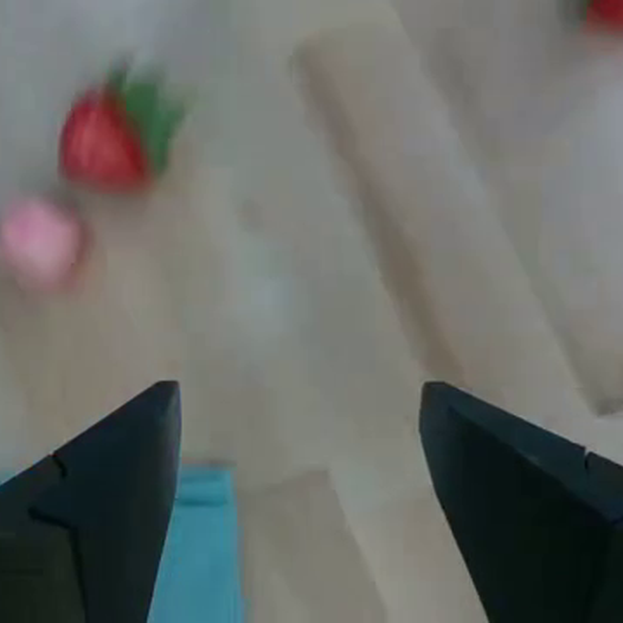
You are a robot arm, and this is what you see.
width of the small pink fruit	3 centimetres
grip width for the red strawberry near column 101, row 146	3 centimetres
